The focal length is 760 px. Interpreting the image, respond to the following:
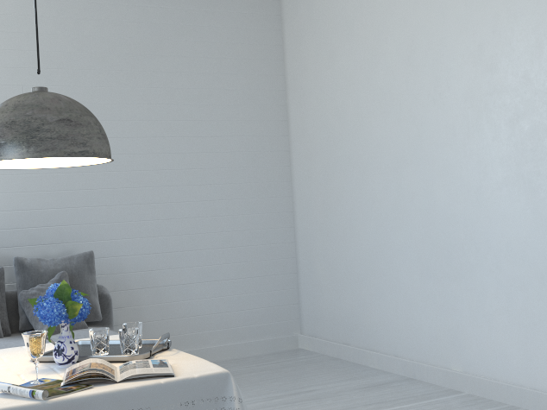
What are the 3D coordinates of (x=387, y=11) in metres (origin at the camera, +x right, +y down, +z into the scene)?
(0.88, -1.49, 5.91)

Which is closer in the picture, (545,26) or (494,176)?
(545,26)

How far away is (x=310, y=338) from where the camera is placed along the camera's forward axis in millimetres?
7204

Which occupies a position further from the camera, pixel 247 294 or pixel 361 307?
pixel 247 294

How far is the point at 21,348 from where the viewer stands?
386cm

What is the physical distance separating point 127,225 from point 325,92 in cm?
211

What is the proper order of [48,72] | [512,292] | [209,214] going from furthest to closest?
[209,214] > [48,72] > [512,292]

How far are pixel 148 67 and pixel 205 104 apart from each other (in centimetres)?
63

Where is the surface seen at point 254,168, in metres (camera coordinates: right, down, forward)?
(-0.18, -0.34, 7.26)

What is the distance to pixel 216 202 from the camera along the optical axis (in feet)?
23.2

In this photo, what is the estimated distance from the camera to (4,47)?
625 cm

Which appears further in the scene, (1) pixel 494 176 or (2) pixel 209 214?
(2) pixel 209 214

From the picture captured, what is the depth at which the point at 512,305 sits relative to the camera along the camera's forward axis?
4.92 meters

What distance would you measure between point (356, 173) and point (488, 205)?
156 cm

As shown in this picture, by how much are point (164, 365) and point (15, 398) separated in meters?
0.59

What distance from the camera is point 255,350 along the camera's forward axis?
7171 mm

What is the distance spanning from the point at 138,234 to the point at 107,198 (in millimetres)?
421

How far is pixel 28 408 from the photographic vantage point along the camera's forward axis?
259cm

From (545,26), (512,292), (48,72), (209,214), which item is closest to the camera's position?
(545,26)

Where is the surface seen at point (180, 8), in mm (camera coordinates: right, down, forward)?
(-852, -1807, 6974)

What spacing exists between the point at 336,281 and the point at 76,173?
2.45 metres

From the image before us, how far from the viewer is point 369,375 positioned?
600 cm

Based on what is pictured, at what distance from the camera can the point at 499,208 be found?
4.97 meters
